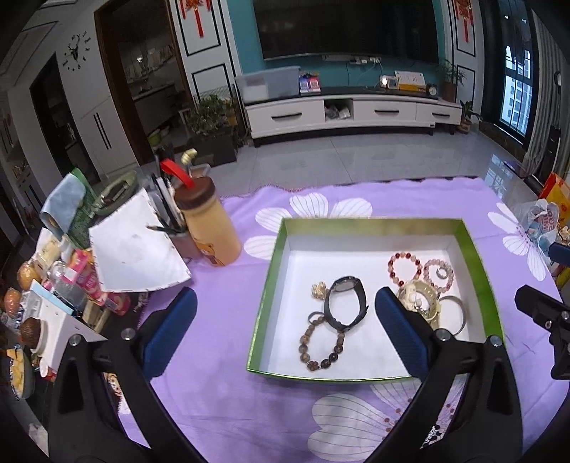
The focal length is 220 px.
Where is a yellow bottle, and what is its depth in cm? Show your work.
Pixel: (210, 232)
Edges: (188, 231), (227, 213)
Size in pixels = sqrt((227 - 188)^2 + (231 - 213)^2) = 43 px
Physical size ≈ 6.5 cm
Depth = focal length * physical size / size in pixels = 220 * 6.5 / 43 = 33.3 cm
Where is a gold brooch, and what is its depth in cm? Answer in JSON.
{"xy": [320, 289], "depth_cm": 28.3}
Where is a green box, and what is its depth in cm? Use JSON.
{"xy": [268, 296], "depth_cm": 23.5}
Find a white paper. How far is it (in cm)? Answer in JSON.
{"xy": [132, 253], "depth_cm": 30.2}
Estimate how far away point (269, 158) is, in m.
1.58
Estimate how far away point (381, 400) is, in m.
0.17
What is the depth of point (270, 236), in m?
0.39
